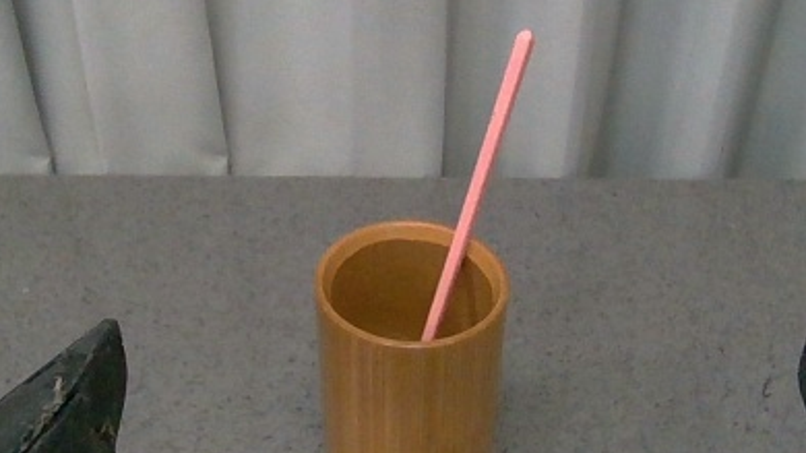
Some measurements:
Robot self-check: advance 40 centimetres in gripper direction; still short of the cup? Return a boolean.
False
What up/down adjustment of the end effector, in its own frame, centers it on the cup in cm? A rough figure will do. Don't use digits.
Eighteen centimetres down
